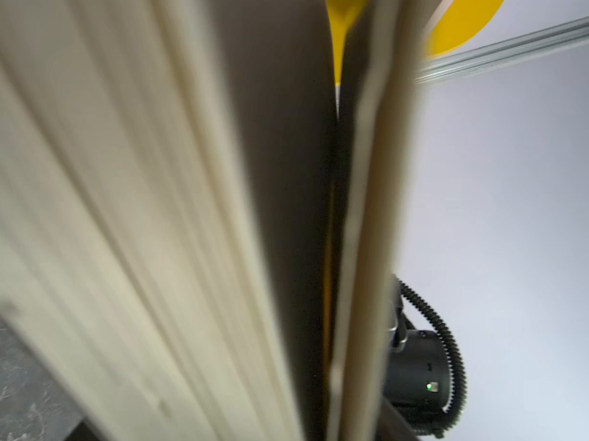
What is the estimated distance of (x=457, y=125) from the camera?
32.55 inches

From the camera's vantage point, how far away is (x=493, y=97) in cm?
83.3

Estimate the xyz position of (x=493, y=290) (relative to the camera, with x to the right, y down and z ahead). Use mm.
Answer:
(391, 134, 761)

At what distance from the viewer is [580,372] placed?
2.382 feet

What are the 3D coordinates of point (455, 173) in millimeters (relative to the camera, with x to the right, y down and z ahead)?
(342, -99, 808)

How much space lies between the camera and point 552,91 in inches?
32.53

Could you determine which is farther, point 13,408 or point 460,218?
point 460,218

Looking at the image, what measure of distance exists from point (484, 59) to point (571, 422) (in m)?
0.702

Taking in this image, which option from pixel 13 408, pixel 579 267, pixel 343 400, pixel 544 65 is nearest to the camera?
pixel 343 400

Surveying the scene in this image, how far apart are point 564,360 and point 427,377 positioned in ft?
2.008

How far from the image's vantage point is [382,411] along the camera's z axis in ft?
0.274

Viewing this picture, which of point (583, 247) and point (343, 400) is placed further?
point (583, 247)

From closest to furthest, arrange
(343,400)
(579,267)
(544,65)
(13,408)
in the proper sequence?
(343,400) → (13,408) → (579,267) → (544,65)

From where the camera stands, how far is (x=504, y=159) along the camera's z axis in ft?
2.651

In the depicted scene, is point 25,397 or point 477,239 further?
point 477,239

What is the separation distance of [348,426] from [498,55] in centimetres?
95.9

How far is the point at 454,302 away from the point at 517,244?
0.168 meters

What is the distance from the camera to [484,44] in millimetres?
824

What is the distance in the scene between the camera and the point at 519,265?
0.768m

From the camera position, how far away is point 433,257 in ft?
2.557

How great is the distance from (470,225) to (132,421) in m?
0.831

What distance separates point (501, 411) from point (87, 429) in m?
0.836

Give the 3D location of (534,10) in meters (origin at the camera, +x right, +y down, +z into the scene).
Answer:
(0.473, -0.400, 0.767)
